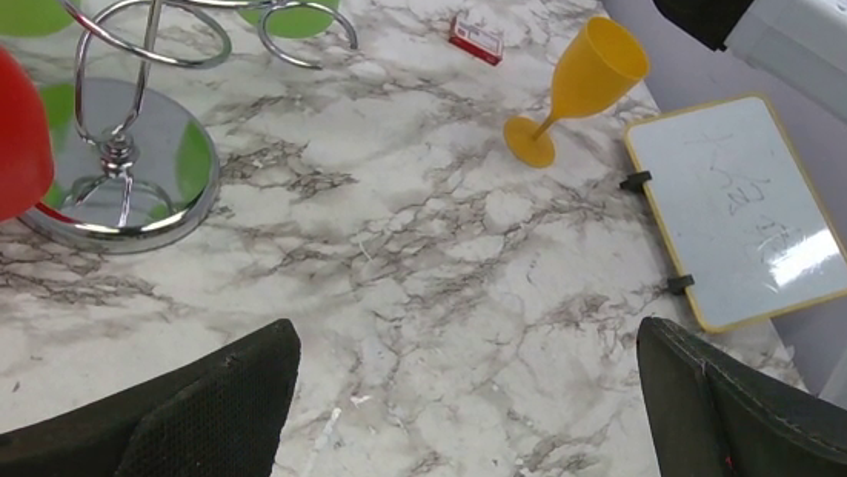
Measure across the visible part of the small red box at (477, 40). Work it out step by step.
Real size ~ 7.3 cm
Opposite edges: (450, 26), (502, 53)
Size in the image = sqrt((502 - 450)**2 + (53 - 26)**2) = 59 px
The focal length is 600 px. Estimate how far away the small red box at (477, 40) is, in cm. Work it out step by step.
Depth = focal length * real size / size in the image = 600 * 7.3 / 59 = 74.2 cm
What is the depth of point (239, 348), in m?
0.12
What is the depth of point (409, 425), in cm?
49.0
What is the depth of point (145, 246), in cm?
43.6
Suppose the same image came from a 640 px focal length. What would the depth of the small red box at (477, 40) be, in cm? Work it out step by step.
Depth = focal length * real size / size in the image = 640 * 7.3 / 59 = 79.2 cm
